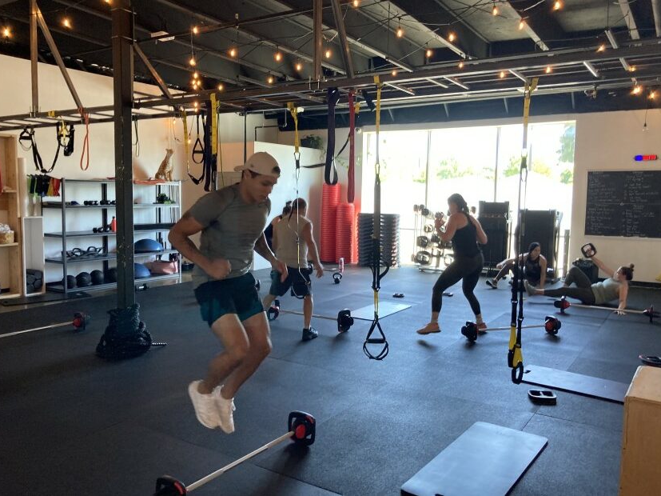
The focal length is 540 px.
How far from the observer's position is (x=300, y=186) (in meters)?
11.1

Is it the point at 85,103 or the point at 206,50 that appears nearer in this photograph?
the point at 206,50

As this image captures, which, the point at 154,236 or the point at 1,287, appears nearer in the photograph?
the point at 1,287

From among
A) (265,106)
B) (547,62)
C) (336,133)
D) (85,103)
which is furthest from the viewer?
(336,133)

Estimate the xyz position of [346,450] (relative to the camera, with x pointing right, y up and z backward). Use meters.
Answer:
(0.09, -1.12, -2.97)

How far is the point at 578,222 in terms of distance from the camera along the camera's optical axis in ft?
30.1

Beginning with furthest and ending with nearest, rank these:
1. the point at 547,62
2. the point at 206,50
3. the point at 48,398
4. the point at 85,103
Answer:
the point at 85,103 > the point at 206,50 > the point at 48,398 > the point at 547,62

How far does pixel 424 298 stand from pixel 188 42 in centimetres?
460

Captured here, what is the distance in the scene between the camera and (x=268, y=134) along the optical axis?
39.8ft

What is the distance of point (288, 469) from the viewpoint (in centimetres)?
275

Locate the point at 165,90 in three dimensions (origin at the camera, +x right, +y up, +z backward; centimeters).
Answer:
(-135, 128, -441)

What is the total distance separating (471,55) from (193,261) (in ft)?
19.8

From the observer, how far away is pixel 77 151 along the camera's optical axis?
8.19 metres

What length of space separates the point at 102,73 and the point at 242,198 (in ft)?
24.7

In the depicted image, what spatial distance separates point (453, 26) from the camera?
22.2 ft

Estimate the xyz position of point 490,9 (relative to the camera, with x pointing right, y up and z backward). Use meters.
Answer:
(1.85, 2.76, -6.26)

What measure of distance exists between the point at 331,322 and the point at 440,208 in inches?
220

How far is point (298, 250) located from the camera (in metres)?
5.17

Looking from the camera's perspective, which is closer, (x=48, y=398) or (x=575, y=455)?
(x=575, y=455)

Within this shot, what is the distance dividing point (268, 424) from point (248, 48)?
587 cm

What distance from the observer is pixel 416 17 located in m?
6.21

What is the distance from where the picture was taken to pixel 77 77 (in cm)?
789

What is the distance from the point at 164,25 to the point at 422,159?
6149 millimetres
